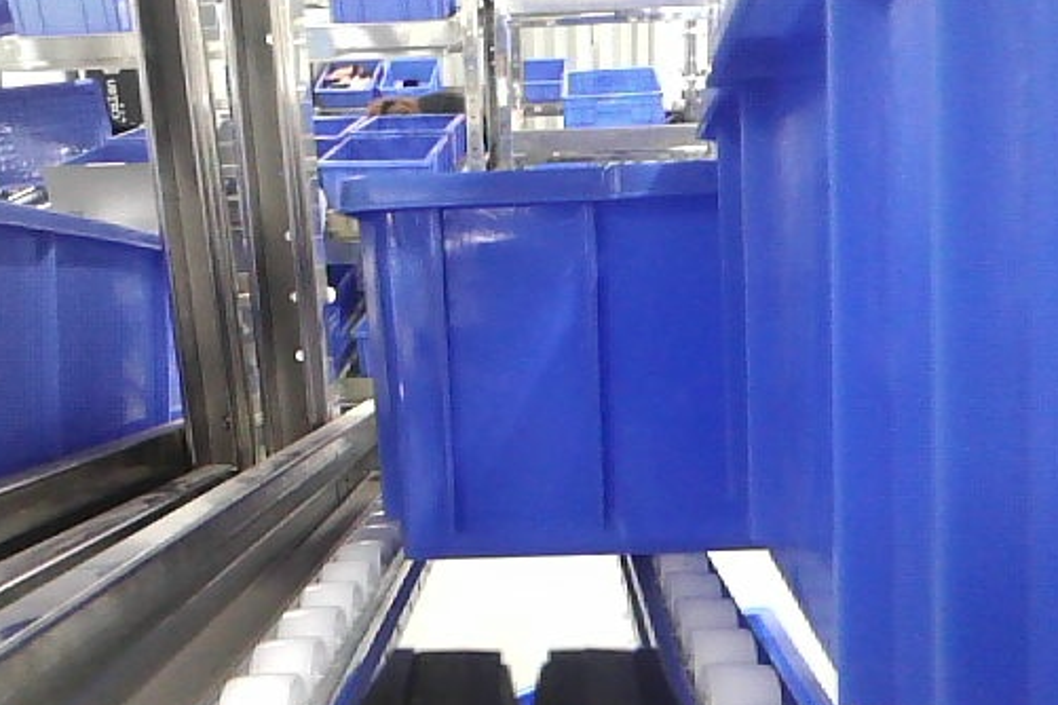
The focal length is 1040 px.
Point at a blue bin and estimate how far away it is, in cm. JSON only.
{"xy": [560, 334], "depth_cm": 45.5}
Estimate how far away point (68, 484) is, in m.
0.668
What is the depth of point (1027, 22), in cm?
14.8
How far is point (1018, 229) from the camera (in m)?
0.152
